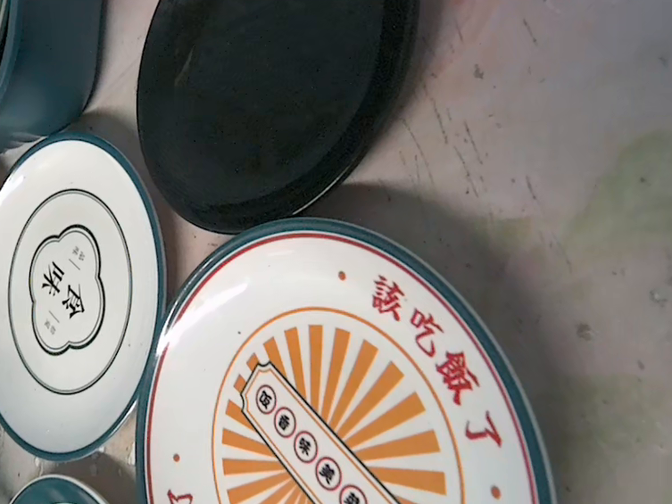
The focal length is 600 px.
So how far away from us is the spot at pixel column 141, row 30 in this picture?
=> about 343 mm
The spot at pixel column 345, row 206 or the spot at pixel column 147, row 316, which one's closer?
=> the spot at pixel column 345, row 206
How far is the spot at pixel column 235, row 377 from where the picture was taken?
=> about 272 mm
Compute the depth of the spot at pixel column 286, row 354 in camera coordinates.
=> about 258 mm
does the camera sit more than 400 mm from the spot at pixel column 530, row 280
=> no
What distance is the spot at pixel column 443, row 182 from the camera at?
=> about 241 mm
